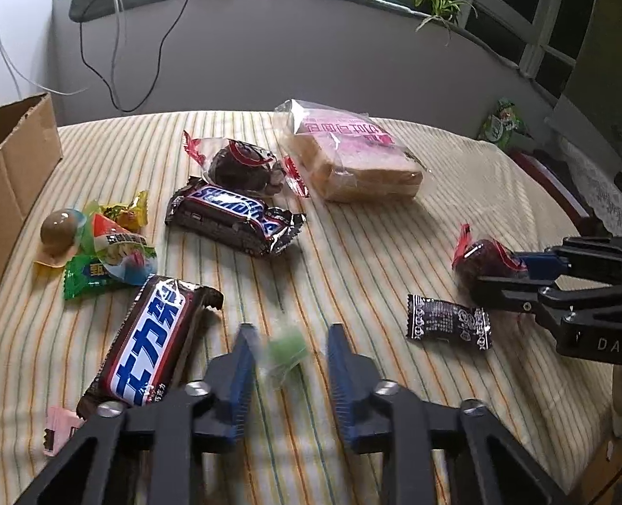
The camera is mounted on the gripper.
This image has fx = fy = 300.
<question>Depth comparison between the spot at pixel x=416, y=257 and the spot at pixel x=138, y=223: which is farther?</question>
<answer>Looks like the spot at pixel x=416, y=257.</answer>
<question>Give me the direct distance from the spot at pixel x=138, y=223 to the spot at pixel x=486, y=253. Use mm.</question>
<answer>Best guess: 201 mm.</answer>
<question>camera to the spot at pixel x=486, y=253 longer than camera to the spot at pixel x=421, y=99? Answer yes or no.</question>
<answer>No.</answer>
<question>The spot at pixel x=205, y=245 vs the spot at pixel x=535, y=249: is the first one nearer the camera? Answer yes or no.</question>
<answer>Yes.</answer>
